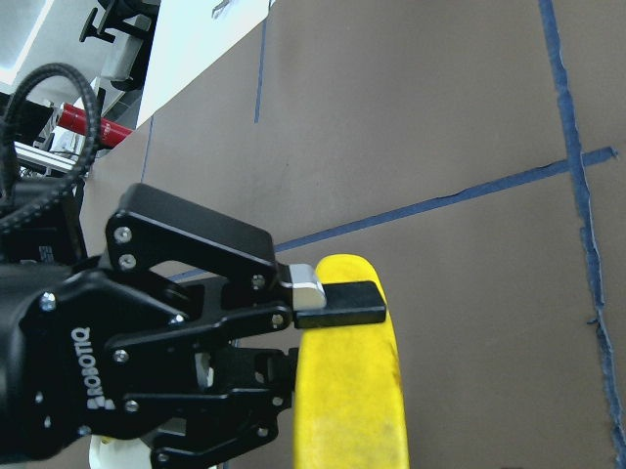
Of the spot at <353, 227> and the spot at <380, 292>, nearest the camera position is the spot at <380, 292>.
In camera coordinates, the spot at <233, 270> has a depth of 172 millimetres.
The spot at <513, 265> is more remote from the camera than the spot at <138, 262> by 167 millimetres.
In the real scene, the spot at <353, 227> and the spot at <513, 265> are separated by 170 millimetres, point to point.
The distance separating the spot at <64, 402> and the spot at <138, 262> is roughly 61 millimetres.
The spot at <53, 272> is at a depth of 178 millimetres.
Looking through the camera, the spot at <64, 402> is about 171 millimetres away.
